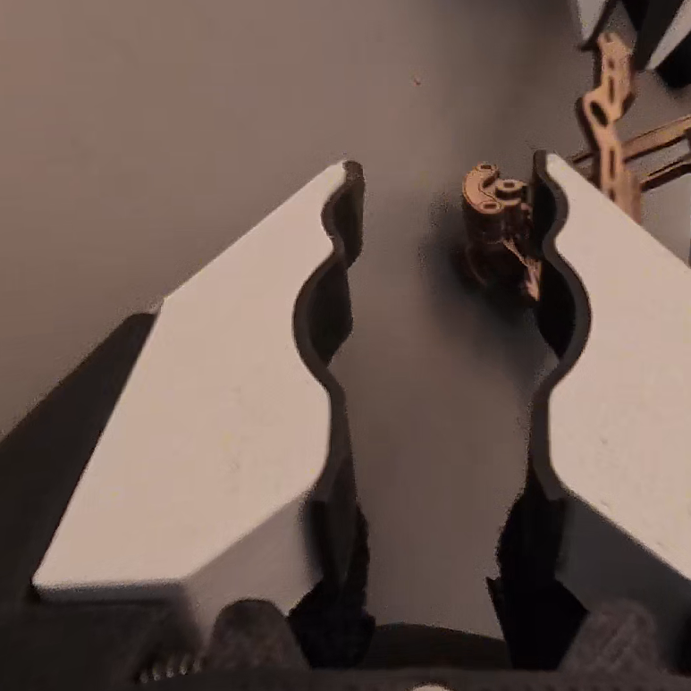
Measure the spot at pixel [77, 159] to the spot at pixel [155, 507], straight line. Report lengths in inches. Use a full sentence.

The 3D distance between the spot at pixel [77, 159] and the spot at pixel [155, 507] comes to 3.3 inches.

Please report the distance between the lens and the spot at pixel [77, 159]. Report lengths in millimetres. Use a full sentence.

The spot at pixel [77, 159] appears at a camera distance of 138 millimetres.

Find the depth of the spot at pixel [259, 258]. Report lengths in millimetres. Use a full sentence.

In this image, the depth of the spot at pixel [259, 258] is roughly 106 millimetres.

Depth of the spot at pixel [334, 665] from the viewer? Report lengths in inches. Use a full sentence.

From the lens, the spot at pixel [334, 665] is about 6.7 inches away.

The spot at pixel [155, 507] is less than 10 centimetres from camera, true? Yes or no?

yes

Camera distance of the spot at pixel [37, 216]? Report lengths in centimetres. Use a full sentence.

The estimated depth of the spot at pixel [37, 216] from the camera is 13.3 centimetres.

